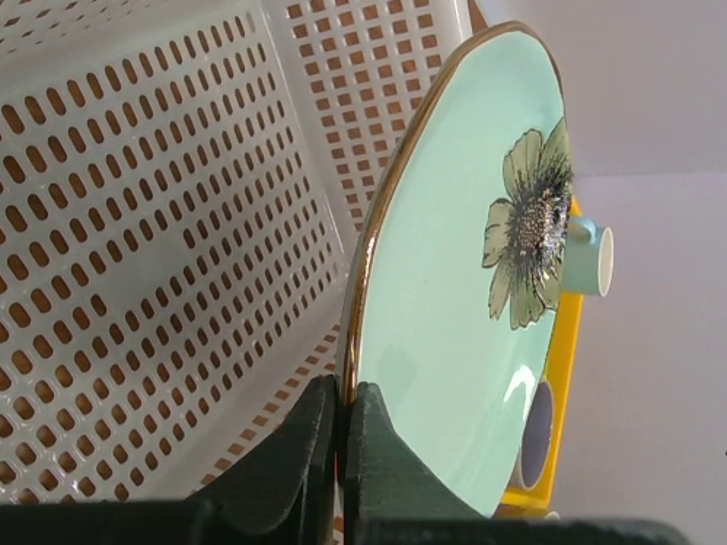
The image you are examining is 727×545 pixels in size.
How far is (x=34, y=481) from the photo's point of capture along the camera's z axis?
0.224m

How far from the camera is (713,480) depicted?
0.749m

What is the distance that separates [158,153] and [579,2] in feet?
1.667

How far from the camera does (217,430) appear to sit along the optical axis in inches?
11.76

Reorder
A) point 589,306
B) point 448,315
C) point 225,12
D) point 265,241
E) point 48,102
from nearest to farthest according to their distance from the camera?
point 448,315
point 48,102
point 225,12
point 265,241
point 589,306

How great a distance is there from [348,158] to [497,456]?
0.196 metres

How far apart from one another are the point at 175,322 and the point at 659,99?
693 millimetres

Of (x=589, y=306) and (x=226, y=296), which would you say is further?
(x=589, y=306)

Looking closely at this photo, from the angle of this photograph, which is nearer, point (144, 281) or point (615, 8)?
point (144, 281)

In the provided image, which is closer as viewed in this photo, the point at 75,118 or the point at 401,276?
the point at 401,276

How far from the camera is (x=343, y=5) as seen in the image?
12.05 inches

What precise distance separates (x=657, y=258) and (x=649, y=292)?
55 mm

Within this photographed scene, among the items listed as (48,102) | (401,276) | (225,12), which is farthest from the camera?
(225,12)

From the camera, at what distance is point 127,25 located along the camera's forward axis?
244 millimetres

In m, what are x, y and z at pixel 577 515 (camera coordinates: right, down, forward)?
(0.013, 0.014, 0.032)

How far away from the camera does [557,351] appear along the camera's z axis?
74.0cm

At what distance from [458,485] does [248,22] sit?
256 mm

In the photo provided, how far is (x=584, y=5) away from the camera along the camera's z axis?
23.43 inches

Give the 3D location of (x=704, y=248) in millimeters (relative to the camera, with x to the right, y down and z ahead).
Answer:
(516, -36, 843)

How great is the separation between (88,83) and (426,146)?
0.159 meters

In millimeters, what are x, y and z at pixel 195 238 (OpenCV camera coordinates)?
(-84, -17, 286)

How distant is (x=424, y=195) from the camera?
0.551ft

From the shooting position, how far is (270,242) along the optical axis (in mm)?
331
